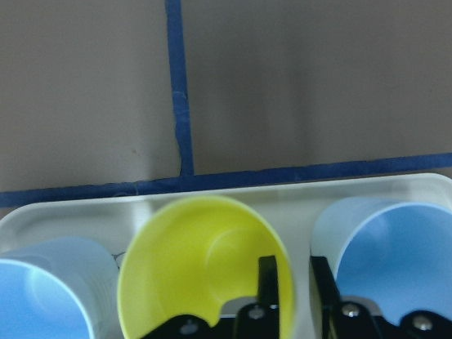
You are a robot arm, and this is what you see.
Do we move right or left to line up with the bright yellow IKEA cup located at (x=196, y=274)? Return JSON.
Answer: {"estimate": "left"}
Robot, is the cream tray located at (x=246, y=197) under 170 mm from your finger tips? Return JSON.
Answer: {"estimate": true}
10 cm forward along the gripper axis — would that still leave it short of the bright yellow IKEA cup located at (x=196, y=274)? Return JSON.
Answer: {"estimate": false}
